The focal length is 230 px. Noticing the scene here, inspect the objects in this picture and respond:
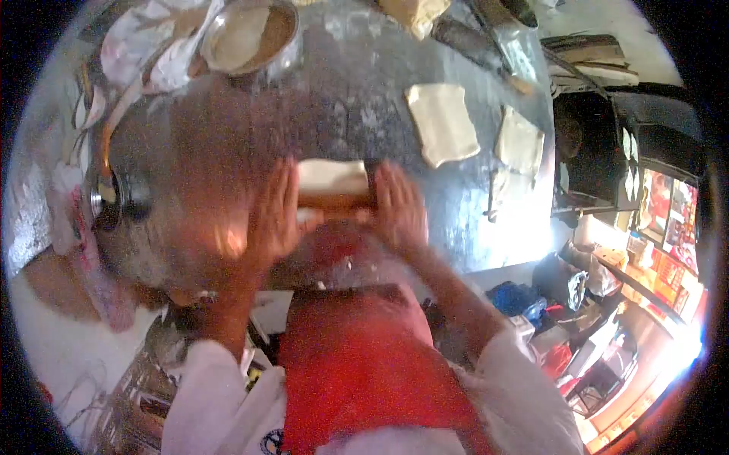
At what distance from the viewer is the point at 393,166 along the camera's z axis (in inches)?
16.26

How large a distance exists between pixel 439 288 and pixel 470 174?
25.4 cm

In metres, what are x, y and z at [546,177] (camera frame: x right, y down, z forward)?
(0.518, -0.148, 0.475)

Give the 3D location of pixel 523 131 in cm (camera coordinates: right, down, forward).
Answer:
(40.3, -24.5, 42.7)

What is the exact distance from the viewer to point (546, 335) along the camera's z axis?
1.095 meters

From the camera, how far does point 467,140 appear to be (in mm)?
422

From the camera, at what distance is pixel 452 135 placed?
0.416m

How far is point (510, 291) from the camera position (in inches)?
59.59

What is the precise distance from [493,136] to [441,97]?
15.1cm

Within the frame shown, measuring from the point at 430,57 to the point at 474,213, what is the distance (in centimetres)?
35.6

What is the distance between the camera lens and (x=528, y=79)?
0.390m

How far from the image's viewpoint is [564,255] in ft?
4.727

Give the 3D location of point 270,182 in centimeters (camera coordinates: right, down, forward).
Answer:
(-15.0, -8.2, 37.0)

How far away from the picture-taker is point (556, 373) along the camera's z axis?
0.802m

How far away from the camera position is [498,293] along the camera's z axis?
1531 millimetres
